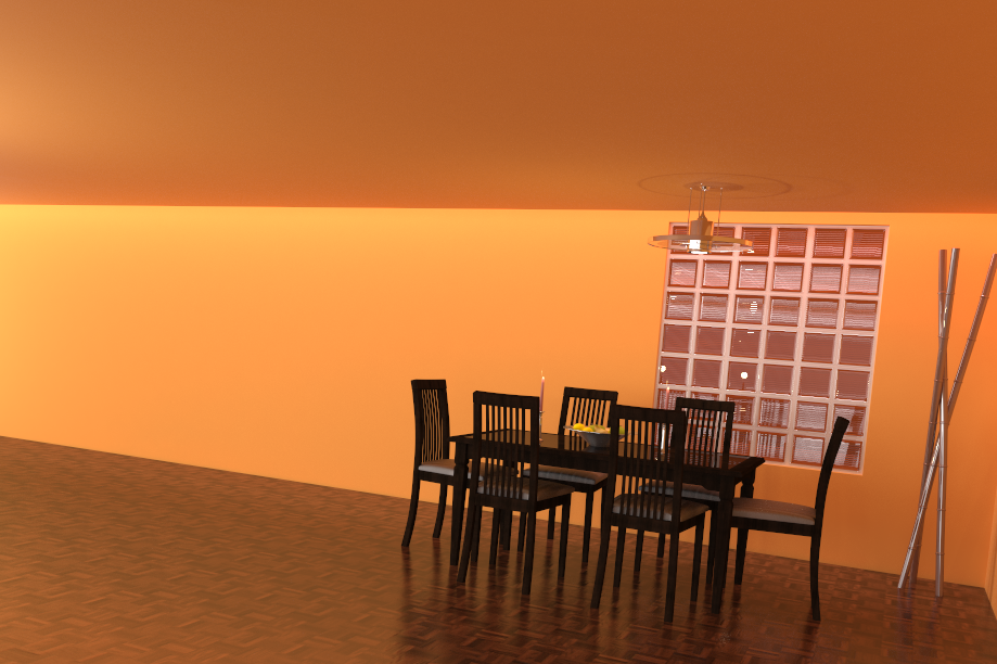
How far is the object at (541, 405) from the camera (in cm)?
432.2
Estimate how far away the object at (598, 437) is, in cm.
429.5
